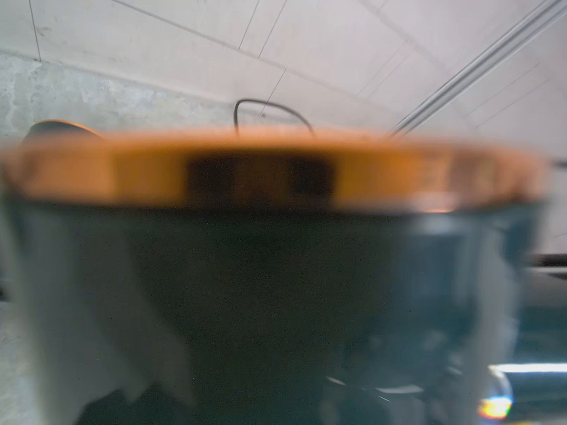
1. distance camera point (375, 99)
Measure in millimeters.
594 mm
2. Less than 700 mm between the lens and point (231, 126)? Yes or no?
Yes
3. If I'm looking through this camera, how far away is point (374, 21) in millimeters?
423 mm
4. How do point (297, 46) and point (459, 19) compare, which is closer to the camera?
Point (297, 46)
